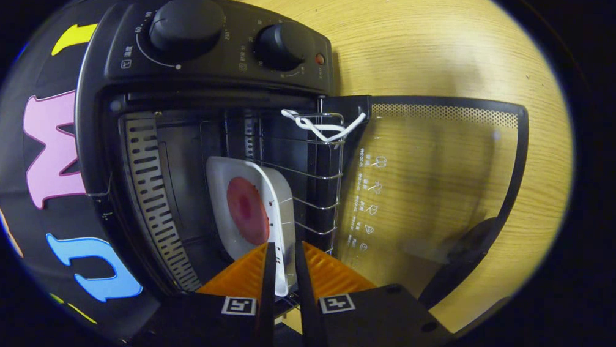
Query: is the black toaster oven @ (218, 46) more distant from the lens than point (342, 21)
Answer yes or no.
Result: No.
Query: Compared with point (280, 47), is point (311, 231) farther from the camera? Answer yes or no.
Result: Yes.
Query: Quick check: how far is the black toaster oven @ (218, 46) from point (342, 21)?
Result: The distance is about 150 mm.
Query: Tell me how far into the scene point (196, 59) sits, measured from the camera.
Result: About 74 mm.
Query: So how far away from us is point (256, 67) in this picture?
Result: Looks like 102 mm.
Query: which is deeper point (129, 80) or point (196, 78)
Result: Point (196, 78), I'd say.
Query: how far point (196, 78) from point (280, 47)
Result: Approximately 54 mm.
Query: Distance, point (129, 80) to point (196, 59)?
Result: It's about 37 mm.
